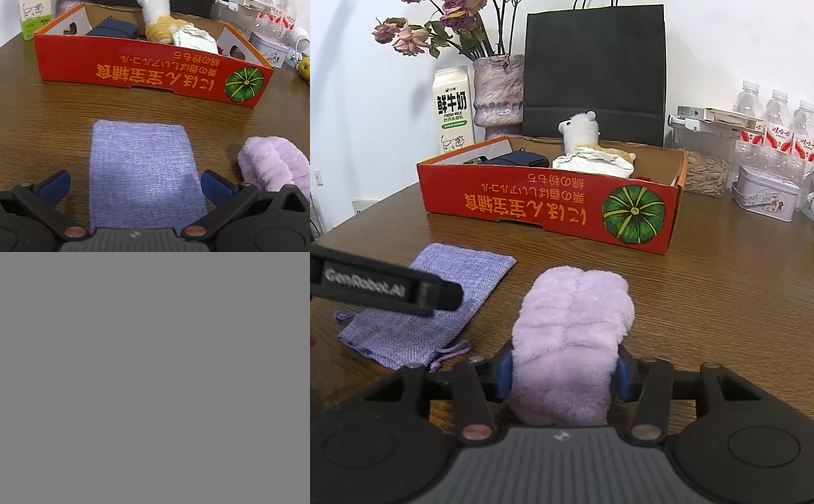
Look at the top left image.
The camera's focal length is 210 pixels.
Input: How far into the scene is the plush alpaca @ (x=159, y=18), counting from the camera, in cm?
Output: Approximately 35.2 centimetres
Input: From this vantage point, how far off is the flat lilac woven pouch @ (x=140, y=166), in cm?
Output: Approximately 18.1 centimetres
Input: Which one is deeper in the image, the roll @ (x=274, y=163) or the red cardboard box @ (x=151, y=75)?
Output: The red cardboard box
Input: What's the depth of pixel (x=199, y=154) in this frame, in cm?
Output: Approximately 20.9 centimetres
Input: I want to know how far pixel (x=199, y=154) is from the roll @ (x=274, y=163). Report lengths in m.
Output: Approximately 0.079 metres
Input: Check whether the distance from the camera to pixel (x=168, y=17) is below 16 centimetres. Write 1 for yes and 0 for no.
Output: 0
